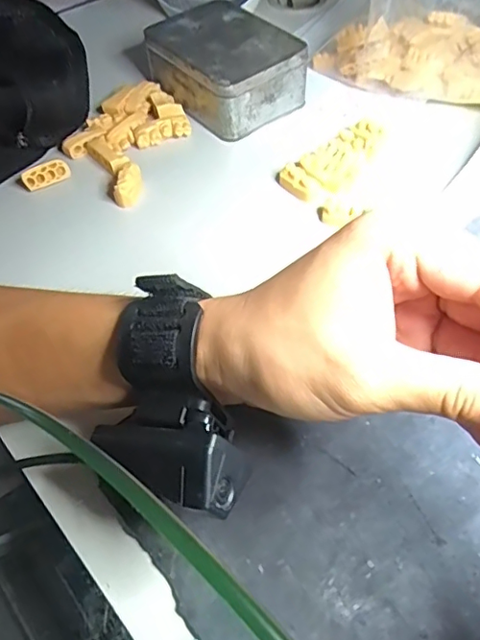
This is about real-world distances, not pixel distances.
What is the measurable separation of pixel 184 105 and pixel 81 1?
0.241 m

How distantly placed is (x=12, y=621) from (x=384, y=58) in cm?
51.5

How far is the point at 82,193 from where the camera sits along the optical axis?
0.430 m

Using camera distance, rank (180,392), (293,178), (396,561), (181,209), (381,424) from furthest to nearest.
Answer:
(181,209) → (293,178) → (381,424) → (396,561) → (180,392)

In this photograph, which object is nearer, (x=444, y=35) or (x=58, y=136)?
(x=58, y=136)

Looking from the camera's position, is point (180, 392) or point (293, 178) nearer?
point (180, 392)

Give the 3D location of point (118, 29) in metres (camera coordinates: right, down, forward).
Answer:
(-0.132, -0.317, 0.600)

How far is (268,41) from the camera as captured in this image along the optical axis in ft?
1.505

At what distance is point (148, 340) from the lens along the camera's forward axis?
0.217 m

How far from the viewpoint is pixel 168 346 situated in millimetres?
214

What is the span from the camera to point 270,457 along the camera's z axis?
0.291m

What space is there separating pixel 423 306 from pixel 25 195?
1.114 ft

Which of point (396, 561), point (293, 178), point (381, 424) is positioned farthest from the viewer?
point (293, 178)

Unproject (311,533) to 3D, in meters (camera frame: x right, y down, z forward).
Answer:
(0.035, 0.104, 0.265)

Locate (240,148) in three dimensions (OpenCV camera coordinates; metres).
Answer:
(0.000, -0.147, 0.471)

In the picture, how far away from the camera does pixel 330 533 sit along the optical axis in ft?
0.870

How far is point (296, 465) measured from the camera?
0.945 feet

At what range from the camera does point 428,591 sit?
24.9cm

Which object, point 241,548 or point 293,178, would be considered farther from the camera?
point 293,178

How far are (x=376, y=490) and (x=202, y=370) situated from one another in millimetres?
124

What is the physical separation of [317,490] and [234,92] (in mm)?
305

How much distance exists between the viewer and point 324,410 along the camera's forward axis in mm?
191

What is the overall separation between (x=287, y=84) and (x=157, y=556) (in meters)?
0.375
